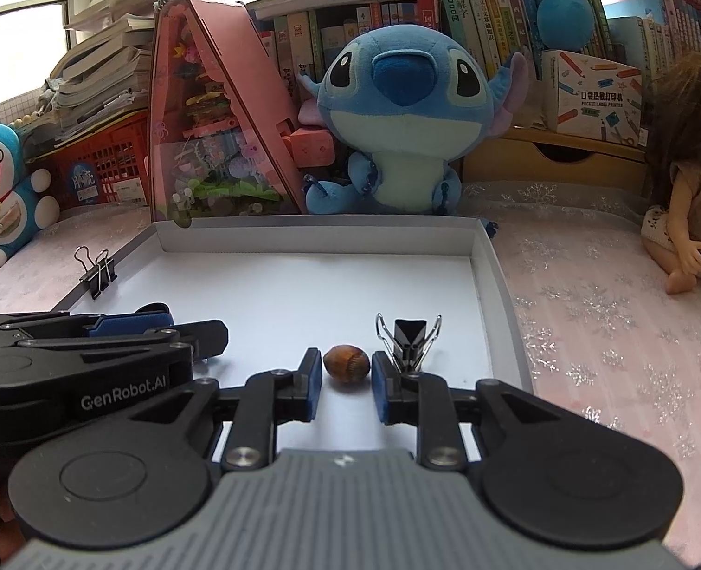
Figure out whether the point at (208, 67) or the point at (605, 202) is nearer the camera. Answer: Looks like the point at (208, 67).
Figure out whether the point at (368, 511) or the point at (485, 43) is nearer the camera. Answer: Looks like the point at (368, 511).
For this image, determine the depth of the point at (124, 283). Answer: Around 260 mm.
